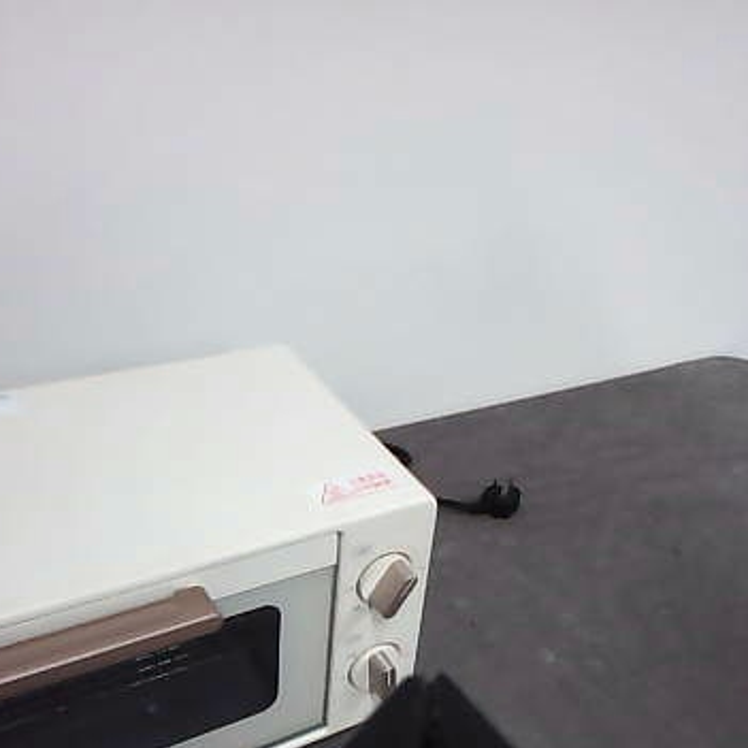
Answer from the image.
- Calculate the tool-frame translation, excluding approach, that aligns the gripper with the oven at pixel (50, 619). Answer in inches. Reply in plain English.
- In the tool frame, pointing the fingers straight at the oven at pixel (50, 619) calls for a shift of 7.0 inches to the left and 5.3 inches down.
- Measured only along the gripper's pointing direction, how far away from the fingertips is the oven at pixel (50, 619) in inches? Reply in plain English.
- The gripper's remaining advance to be level with the oven at pixel (50, 619) is 11.6 inches.
